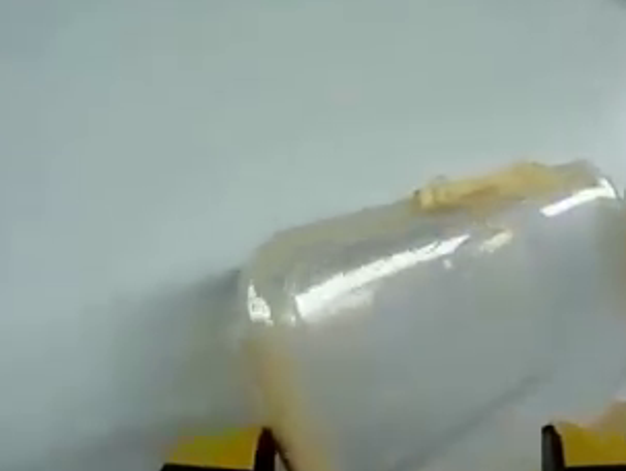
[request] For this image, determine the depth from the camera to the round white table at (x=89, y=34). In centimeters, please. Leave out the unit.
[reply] 18.3
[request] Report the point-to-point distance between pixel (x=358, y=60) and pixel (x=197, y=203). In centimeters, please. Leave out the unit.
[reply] 11.8
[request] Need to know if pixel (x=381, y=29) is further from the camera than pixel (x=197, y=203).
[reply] Yep
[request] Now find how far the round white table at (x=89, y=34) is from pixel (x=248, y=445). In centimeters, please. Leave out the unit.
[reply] 19.7
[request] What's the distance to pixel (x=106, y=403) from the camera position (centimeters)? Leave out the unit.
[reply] 15.2
